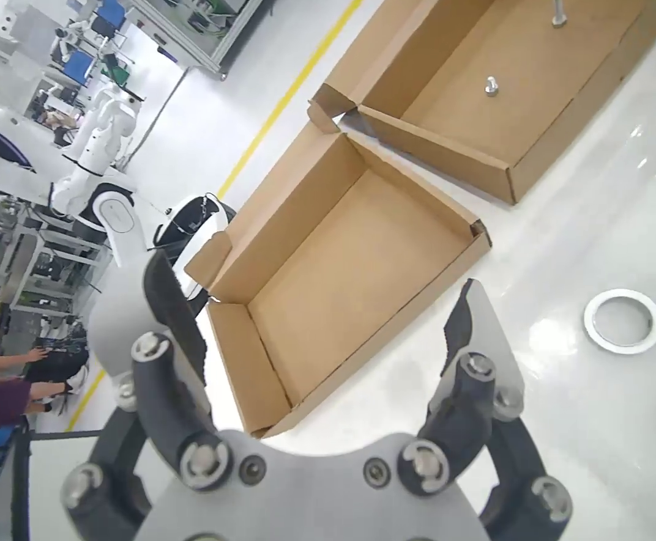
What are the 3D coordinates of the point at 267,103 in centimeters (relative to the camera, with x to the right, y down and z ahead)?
(-42.6, -118.3, 201.3)

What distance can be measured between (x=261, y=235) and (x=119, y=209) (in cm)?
108.9

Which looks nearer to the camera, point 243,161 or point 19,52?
point 243,161

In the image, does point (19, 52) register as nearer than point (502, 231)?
No

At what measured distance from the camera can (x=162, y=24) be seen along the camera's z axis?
83.34 inches

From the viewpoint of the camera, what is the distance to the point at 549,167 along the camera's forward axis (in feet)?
0.926

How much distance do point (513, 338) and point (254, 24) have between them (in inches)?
130.67

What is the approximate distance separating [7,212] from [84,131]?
11.299 ft

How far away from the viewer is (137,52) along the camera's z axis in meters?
4.205

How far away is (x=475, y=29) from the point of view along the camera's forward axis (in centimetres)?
37.3

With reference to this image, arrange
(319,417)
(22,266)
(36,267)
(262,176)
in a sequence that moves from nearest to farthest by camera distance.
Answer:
(319,417)
(262,176)
(22,266)
(36,267)

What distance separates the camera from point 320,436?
0.335 meters

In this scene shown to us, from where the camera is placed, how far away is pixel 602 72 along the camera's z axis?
8.96 inches

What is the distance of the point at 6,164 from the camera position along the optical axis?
2.591ft

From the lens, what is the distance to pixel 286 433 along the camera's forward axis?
1.194 feet

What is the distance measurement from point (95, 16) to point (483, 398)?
20.121 feet

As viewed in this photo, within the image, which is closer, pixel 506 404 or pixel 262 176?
pixel 506 404

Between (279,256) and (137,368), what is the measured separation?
0.380 m

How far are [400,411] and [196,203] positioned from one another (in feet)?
5.206

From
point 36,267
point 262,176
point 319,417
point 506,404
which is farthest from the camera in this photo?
point 36,267

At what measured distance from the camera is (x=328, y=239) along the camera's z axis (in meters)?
0.418

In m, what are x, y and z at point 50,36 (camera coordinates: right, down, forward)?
(-3.779, -3.202, 3.398)

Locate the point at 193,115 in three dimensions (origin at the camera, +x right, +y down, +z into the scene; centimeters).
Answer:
(-128.9, -148.9, 268.5)
